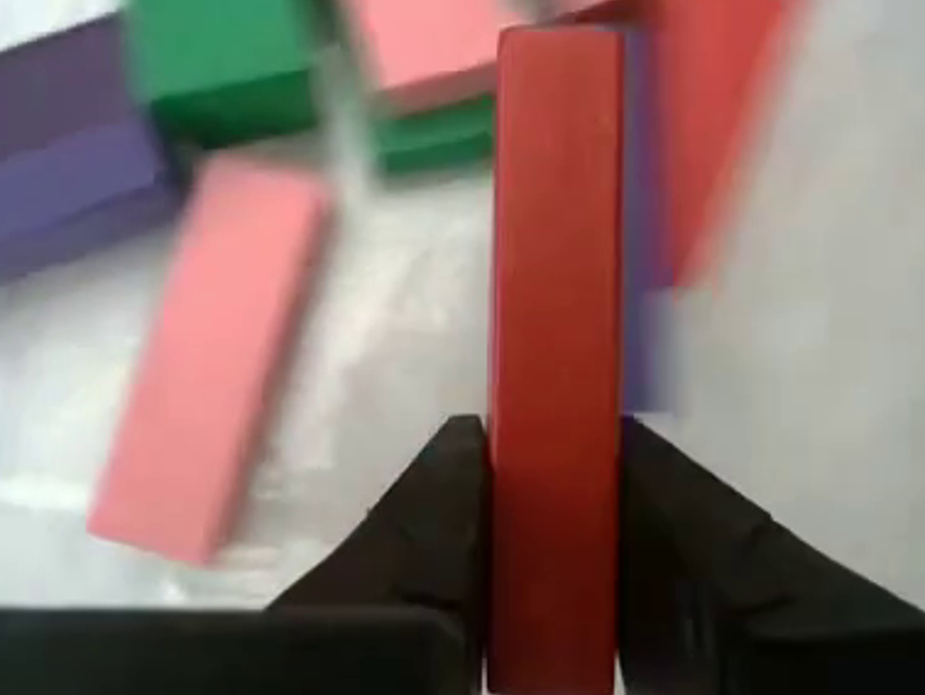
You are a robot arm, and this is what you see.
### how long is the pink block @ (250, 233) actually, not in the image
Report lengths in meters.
Roughly 0.072 m.

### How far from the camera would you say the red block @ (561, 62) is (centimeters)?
Roughly 8.5 cm.

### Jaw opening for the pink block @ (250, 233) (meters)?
Roughly 0.023 m.

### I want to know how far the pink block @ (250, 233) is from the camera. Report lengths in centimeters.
Roughly 14.4 cm.

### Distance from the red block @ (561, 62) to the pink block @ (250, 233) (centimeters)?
Roughly 7.7 cm.

